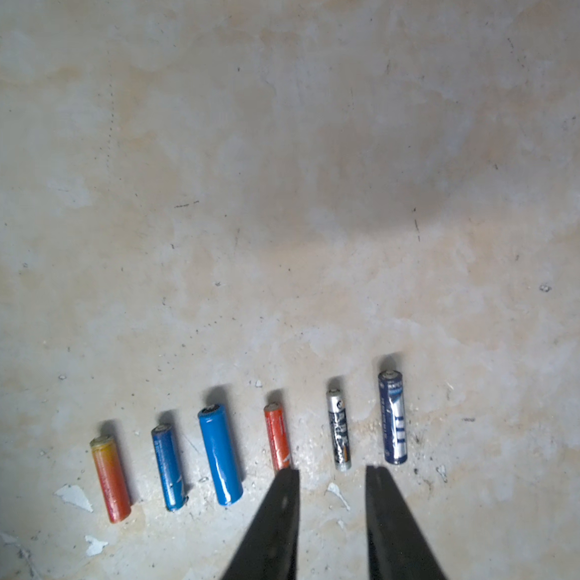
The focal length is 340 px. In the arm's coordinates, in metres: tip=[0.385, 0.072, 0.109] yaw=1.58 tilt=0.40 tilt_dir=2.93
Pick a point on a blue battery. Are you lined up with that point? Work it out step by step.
Blue battery: at (213, 417)
Spot straight below the gripper: (303, 378)
Offset right in the image ~ -0.047 m
Offset up in the image ~ -0.015 m
Image right, in the arm's axes = (cos(yaw), sin(yaw)) = (cos(1.58), sin(1.58)) = (-0.009, 1.000)
Image up, in the arm's axes = (-sin(yaw), cos(yaw)) = (-1.000, -0.009)
Move = offset right * image right + offset up * image up = -0.047 * (-0.009, 1.000) + (-0.015) * (-1.000, -0.009) = (0.015, -0.047) m
Target = tip + move = (0.385, 0.072) + (0.015, -0.047) = (0.400, 0.025) m
Length of the move = sqrt(0.015**2 + (-0.047)**2) = 0.049 m
Lined up (within 0.02 m)? 0.049 >= 0.02, so no
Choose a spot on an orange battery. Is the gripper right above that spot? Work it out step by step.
Orange battery: at (102, 444)
Spot straight below the gripper: (303, 378)
Offset right in the image ~ -0.104 m
Offset up in the image ~ -0.027 m
Image right, in the arm's axes = (cos(yaw), sin(yaw)) = (cos(1.58), sin(1.58)) = (-0.009, 1.000)
Image up, in the arm's axes = (-sin(yaw), cos(yaw)) = (-1.000, -0.009)
Move = offset right * image right + offset up * image up = -0.104 * (-0.009, 1.000) + (-0.027) * (-1.000, -0.009) = (0.028, -0.104) m
Target = tip + move = (0.385, 0.072) + (0.028, -0.104) = (0.413, -0.032) m
Length of the move = sqrt(0.028**2 + (-0.104)**2) = 0.108 m
Lined up (within 0.02 m)? 0.108 >= 0.02, so no
